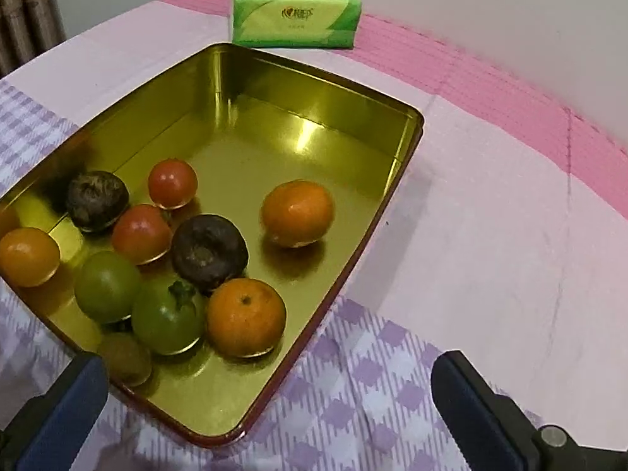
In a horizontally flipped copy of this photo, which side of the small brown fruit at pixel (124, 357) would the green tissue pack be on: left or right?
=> left
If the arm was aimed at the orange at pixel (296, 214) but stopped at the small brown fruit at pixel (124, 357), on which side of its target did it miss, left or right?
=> left
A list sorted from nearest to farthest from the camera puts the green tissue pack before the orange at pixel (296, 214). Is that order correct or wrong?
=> wrong
